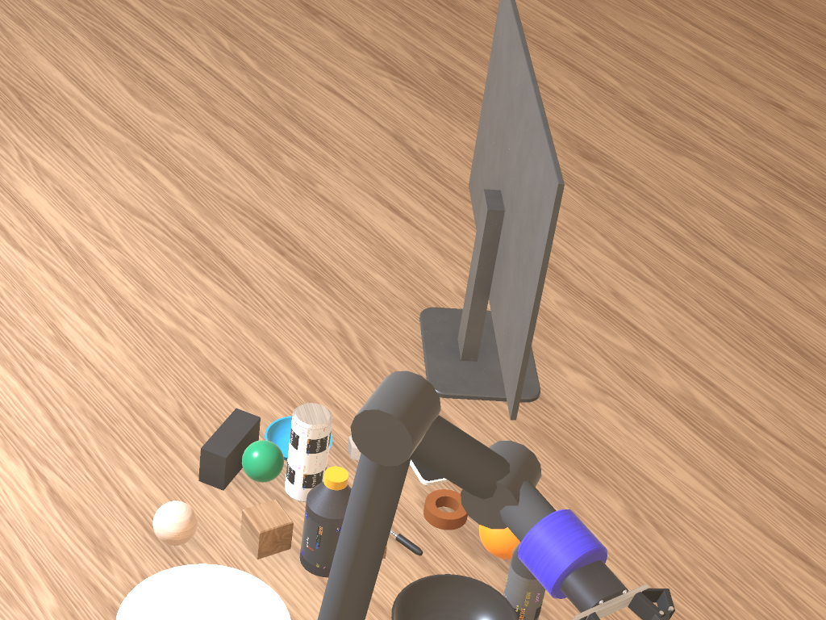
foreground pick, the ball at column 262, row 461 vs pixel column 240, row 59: The ball at column 262, row 461.
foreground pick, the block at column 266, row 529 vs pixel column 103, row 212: The block at column 266, row 529.
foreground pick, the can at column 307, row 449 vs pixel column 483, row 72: The can at column 307, row 449.
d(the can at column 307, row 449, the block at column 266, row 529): 12 centimeters.
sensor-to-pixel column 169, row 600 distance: 204 centimeters.
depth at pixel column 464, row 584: 209 centimeters.
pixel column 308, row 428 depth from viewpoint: 215 centimeters.
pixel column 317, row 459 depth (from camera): 219 centimeters.
